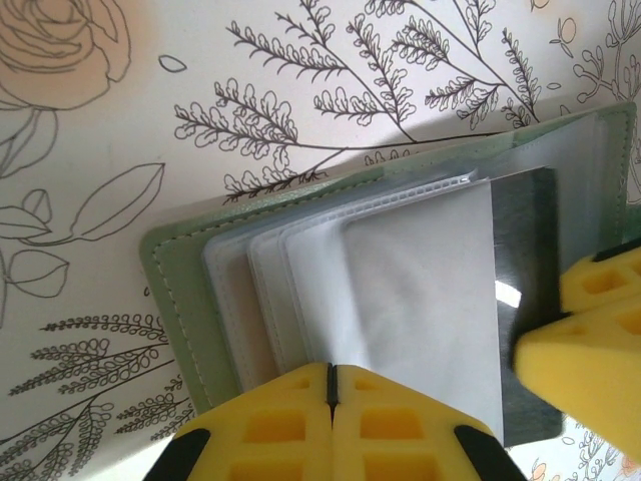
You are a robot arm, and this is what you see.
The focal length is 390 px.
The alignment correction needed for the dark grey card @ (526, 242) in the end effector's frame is 0.056 m to the right and 0.023 m up.
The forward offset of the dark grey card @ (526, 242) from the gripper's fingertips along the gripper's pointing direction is 0.031 m.
